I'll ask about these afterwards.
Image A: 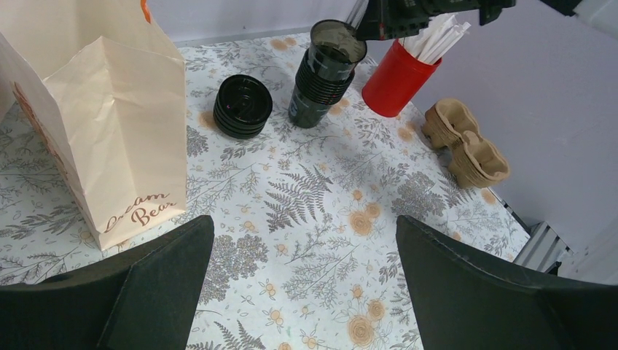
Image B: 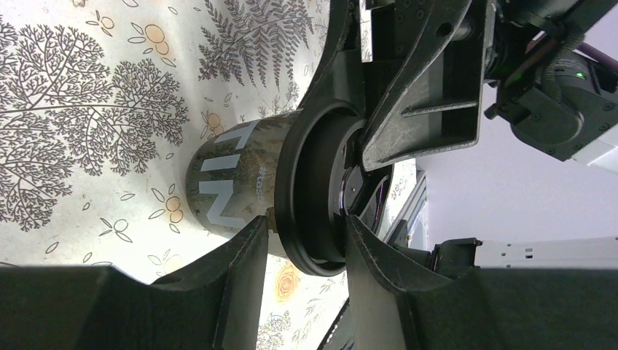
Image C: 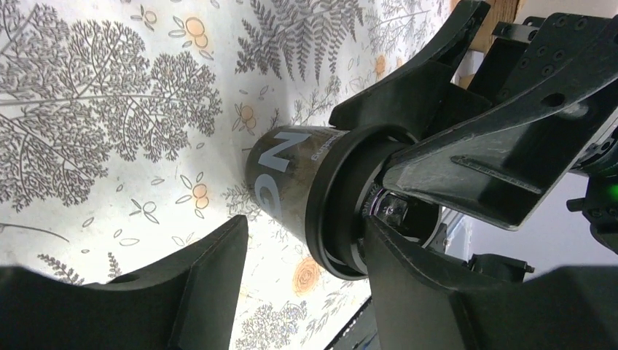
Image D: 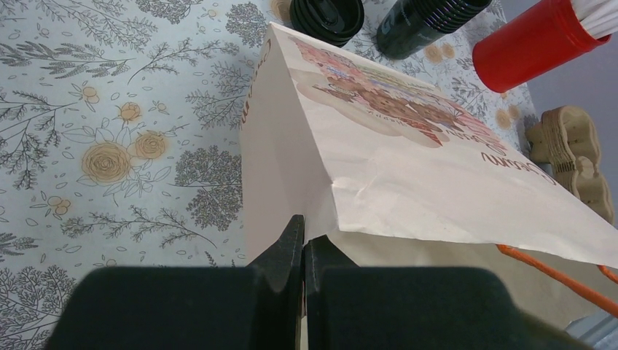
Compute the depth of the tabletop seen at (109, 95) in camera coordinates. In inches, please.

12.1

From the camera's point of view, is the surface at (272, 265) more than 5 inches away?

No.

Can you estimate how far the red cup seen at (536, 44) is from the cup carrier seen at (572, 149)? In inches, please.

8.4

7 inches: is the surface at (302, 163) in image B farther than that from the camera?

No.

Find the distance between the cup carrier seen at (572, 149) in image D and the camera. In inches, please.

21.9

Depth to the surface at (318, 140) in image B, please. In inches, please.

5.4

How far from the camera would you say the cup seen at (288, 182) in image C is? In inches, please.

6.6

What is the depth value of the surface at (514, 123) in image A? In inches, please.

28.1

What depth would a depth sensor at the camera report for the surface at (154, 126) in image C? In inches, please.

6.7

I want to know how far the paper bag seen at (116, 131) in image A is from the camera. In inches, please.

10.7

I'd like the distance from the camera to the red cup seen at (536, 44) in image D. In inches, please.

18.9

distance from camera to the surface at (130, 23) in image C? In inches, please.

6.1

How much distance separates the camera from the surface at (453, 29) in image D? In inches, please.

15.5

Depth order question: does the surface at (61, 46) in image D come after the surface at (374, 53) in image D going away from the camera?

No.

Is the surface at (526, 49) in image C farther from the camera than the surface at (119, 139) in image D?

No.

